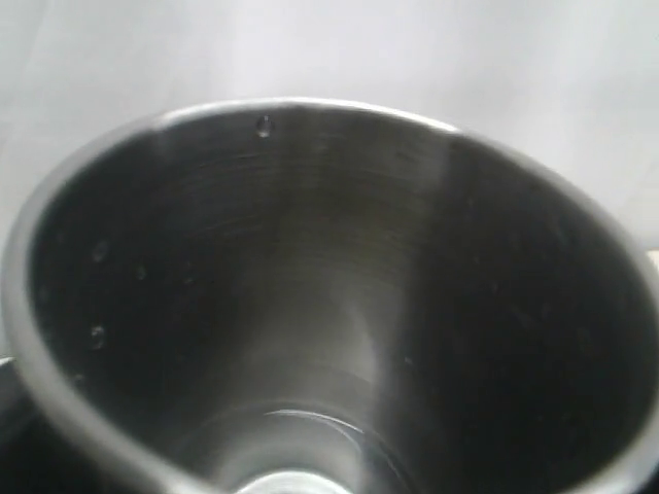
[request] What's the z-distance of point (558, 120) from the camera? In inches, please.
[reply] The camera is 10.7 in from point (558, 120).
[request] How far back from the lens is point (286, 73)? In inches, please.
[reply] 8.1 in from the camera.
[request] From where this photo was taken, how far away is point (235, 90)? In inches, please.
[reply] The camera is 8.0 in from point (235, 90).
